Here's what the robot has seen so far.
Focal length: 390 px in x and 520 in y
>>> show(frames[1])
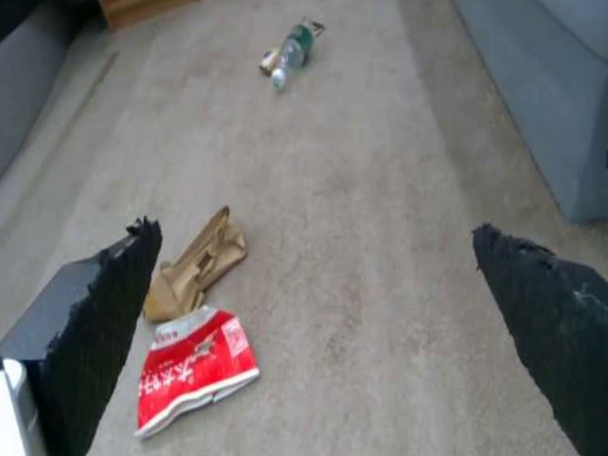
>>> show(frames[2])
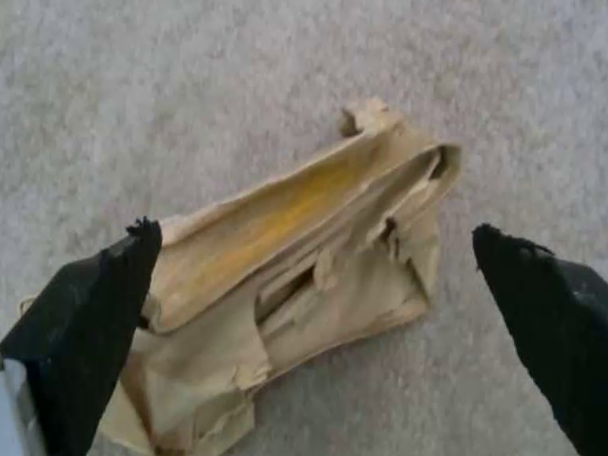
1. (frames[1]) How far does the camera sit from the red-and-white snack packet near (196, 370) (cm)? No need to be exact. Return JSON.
{"estimate_cm": 51}
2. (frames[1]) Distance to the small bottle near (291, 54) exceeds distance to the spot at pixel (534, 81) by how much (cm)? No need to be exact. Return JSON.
{"estimate_cm": 36}
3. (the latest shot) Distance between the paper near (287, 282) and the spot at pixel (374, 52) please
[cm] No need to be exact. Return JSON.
{"estimate_cm": 13}
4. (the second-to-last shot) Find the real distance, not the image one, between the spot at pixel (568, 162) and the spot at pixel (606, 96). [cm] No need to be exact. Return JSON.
{"estimate_cm": 10}
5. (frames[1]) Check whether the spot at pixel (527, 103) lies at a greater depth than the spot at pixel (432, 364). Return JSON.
{"estimate": true}
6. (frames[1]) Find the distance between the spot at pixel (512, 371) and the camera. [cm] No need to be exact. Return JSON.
{"estimate_cm": 43}
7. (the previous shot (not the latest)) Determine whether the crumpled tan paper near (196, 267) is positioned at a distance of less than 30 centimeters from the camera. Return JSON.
{"estimate": false}
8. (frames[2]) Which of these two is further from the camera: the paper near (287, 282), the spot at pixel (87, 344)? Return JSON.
{"estimate": "paper near (287, 282)"}
